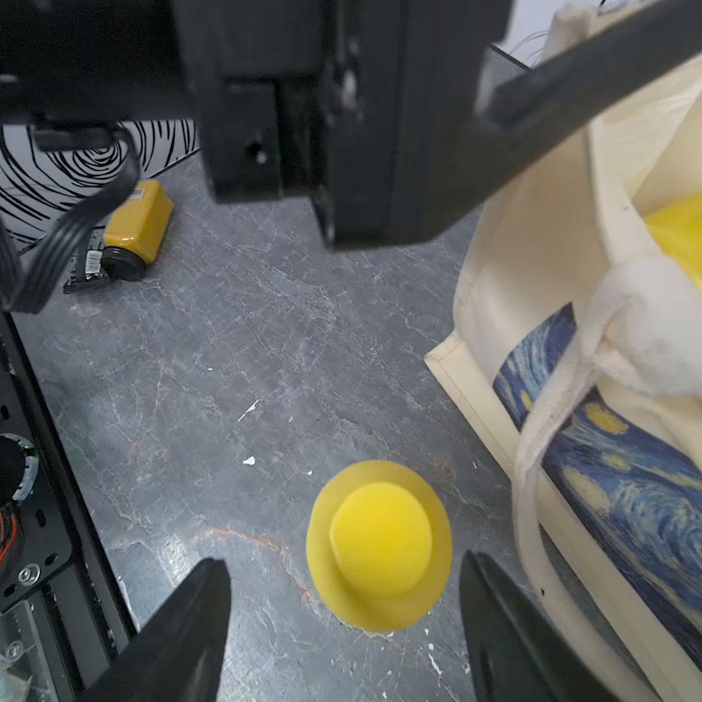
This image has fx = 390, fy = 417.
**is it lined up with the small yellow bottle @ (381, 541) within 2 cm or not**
Yes.

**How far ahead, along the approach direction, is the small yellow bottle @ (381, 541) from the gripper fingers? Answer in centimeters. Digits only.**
1.0

